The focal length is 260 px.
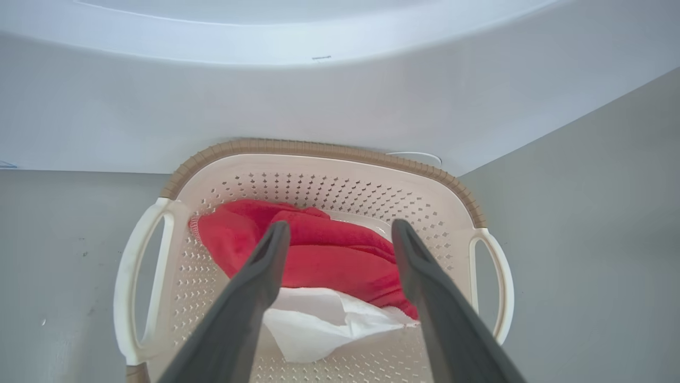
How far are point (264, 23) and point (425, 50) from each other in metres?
0.099

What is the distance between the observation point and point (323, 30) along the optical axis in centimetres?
14.3

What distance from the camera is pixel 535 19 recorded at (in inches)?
5.51

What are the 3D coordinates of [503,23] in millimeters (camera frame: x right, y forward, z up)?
(93, 142, 105)

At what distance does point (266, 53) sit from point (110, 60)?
9.6 cm

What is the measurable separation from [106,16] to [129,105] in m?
0.083

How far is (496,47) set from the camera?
6.31 inches

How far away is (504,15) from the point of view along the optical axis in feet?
0.451

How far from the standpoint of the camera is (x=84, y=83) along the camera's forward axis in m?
0.166

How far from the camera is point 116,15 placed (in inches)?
4.96

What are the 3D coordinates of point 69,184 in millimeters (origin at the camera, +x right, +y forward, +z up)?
(-319, 287, 27)

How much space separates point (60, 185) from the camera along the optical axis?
284 millimetres

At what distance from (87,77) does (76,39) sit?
37 mm

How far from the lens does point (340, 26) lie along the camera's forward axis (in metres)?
0.141

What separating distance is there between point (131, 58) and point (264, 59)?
0.262 ft

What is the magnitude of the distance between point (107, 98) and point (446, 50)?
0.797 ft

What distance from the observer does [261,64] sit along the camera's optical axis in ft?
0.538

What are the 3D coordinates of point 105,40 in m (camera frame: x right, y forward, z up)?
(-0.132, 0.135, 0.094)
